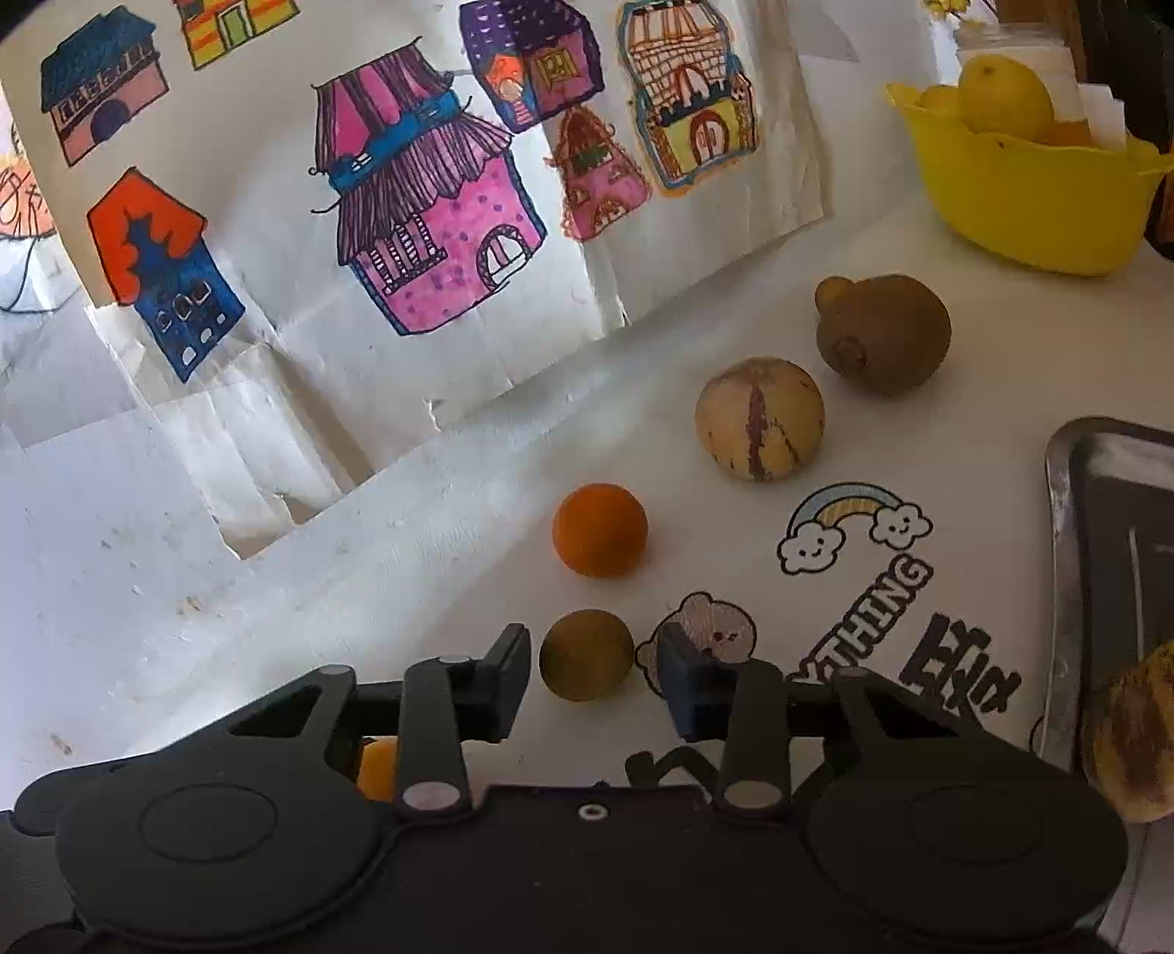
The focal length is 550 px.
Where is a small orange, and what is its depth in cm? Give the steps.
Location: (601, 525)
Edge pixels: (553, 525), (647, 535)
Span in pixels = √((647 - 553)² + (535 - 525)²) = 95 px
True span ≈ 3.3 cm
Depth = focal length × true span / span in pixels = 550 × 3.3 / 95 = 19.1 cm
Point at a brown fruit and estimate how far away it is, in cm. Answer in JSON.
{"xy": [882, 332], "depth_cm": 19.2}
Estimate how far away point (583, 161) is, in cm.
19.9
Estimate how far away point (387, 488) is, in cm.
23.6
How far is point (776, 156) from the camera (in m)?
0.25
